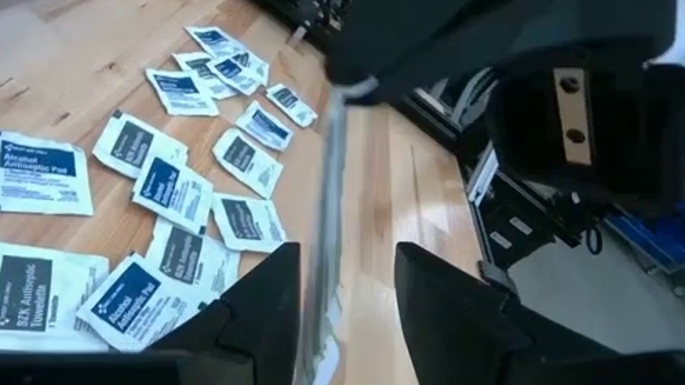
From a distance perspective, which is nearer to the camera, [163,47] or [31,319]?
[31,319]

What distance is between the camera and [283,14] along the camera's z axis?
58.9 cm

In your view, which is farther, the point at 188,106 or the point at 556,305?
the point at 556,305

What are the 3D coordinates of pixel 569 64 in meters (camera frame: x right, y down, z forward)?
(0.068, -0.039, 0.138)

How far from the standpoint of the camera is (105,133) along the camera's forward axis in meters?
0.272

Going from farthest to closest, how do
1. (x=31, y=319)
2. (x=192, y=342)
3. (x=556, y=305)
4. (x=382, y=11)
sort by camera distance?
(x=556, y=305) > (x=31, y=319) > (x=382, y=11) > (x=192, y=342)

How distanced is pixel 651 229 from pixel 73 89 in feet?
16.800

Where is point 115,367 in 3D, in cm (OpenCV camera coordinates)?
(-1.8, 1.4, 3.4)

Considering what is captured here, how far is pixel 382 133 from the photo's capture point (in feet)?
1.886

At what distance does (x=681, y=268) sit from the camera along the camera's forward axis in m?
4.318

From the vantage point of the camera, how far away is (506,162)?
0.537 feet

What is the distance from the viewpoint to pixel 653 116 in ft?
0.433

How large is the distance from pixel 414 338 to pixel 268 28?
1.748ft

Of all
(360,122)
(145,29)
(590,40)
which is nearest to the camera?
(590,40)

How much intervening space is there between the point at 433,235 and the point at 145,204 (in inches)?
12.29

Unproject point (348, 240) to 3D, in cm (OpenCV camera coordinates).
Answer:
(0.4, 4.0, 37.3)

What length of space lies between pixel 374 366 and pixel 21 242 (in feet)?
0.720

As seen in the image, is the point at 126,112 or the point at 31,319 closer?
the point at 31,319

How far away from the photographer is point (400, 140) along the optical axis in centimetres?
60.4

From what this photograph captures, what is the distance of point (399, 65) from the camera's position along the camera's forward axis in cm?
9.9

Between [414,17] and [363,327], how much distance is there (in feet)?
0.845

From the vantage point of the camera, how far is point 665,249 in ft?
14.274

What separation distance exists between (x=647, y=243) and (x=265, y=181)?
5.016 m
